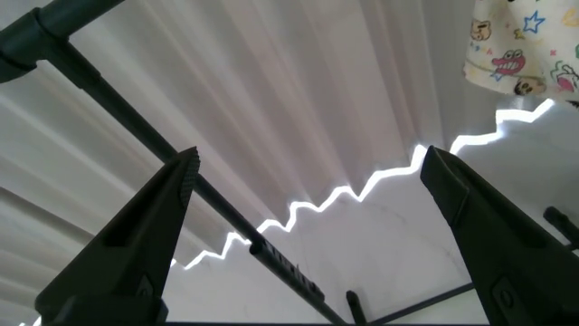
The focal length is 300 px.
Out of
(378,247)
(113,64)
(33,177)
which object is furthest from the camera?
(378,247)

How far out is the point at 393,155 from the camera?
1.123 meters

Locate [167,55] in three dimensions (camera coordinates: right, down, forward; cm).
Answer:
(-29.3, -27.1, 73.0)

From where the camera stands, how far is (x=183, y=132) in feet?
2.925

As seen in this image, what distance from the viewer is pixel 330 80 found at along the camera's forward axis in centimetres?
85.4

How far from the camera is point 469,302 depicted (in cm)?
89.7

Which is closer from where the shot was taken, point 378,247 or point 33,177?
point 33,177

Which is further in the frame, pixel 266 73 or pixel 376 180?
pixel 376 180

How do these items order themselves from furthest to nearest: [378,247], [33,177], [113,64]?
[378,247] > [33,177] > [113,64]

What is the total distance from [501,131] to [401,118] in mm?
472

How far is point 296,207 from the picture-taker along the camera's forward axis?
127.8cm

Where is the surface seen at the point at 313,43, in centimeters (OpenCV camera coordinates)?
(7.2, -31.8, 76.6)

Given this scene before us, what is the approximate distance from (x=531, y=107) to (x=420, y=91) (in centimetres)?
50.1

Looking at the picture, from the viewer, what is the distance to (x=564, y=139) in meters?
1.035

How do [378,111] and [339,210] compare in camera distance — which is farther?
[339,210]

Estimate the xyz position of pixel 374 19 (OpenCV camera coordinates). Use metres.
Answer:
(0.227, -0.373, 0.751)

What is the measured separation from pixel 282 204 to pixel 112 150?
2.112 ft

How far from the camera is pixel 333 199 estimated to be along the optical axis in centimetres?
125.0

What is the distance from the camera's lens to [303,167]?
3.568 ft

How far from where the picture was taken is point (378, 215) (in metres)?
1.169

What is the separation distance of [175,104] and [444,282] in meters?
1.003

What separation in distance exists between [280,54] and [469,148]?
86.5 centimetres

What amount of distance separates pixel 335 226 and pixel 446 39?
76.9 cm
